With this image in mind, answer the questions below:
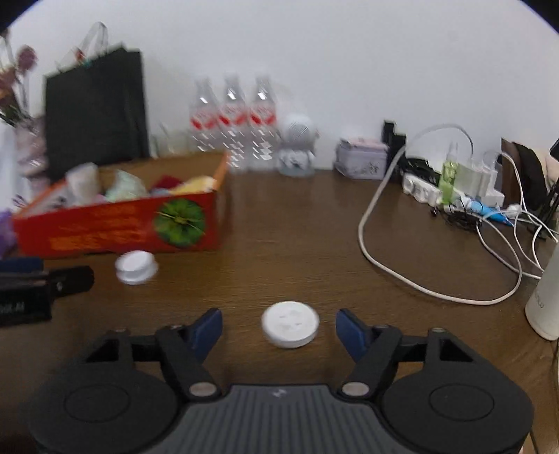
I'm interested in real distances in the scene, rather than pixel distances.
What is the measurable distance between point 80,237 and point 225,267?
0.190m

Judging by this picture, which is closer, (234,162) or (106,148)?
(106,148)

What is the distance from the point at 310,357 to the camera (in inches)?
6.68

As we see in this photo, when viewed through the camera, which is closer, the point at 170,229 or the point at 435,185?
the point at 170,229

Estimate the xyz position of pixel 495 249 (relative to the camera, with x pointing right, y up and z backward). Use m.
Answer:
(0.330, 0.003, -0.297)

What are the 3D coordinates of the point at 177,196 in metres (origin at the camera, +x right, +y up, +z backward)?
(-0.103, 0.055, -0.241)

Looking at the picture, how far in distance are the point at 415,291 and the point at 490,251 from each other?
19.4 cm

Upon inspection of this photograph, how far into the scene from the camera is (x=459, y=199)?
407mm

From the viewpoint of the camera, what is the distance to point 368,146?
1.680 feet

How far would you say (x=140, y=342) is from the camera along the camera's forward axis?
0.078 meters

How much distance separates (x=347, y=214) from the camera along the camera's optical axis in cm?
37.3

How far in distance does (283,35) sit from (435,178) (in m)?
0.473

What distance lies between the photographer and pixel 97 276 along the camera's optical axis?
0.236m

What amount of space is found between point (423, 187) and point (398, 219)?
132mm

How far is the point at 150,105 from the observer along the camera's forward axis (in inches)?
18.89

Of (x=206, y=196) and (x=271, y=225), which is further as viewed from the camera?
(x=271, y=225)

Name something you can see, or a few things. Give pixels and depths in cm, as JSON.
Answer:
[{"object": "flat white disc", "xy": [290, 325], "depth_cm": 18.3}, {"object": "brown table", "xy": [314, 244], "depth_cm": 29.7}]

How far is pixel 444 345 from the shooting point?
0.077 meters
